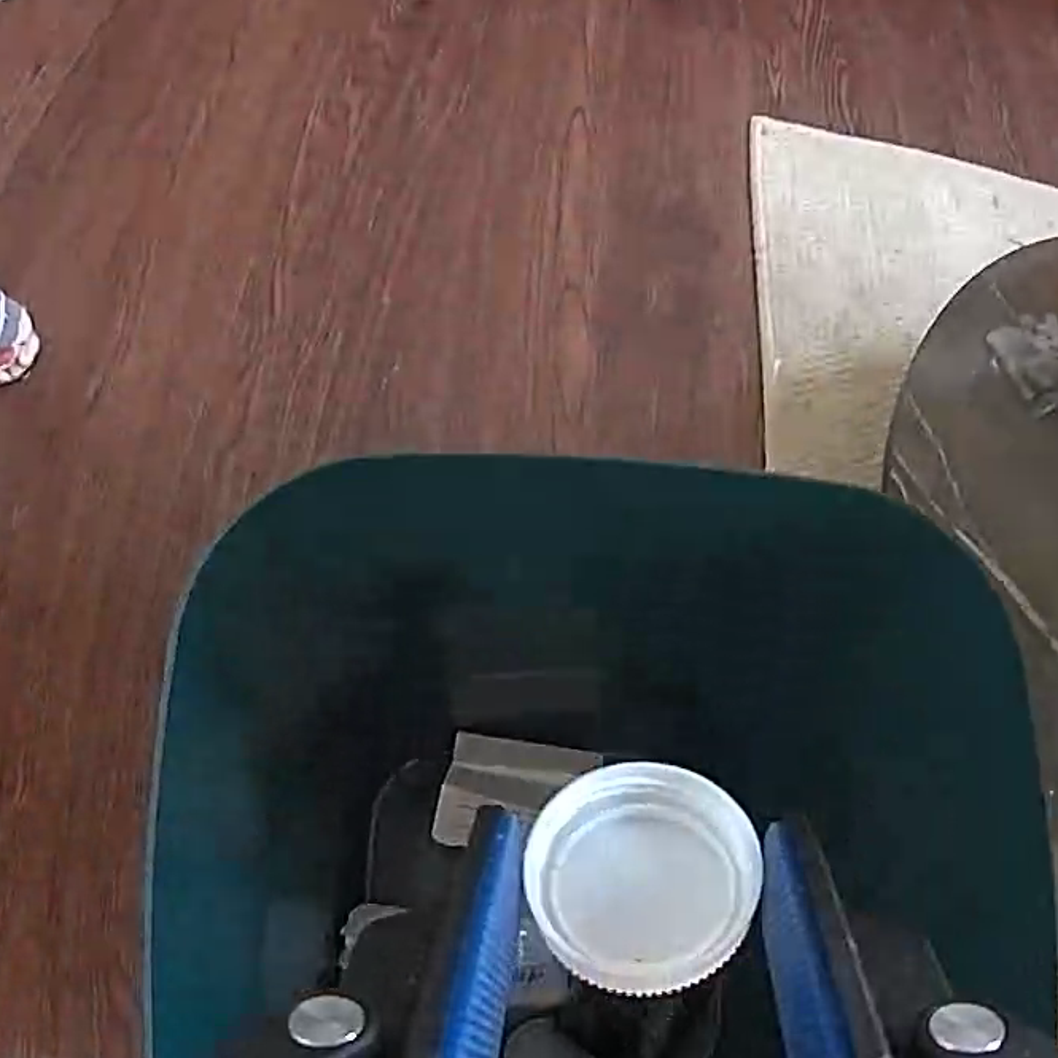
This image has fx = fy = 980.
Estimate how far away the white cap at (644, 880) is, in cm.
13.2
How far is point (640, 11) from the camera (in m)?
0.735
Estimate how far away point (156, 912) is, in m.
0.193
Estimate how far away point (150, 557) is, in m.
0.508
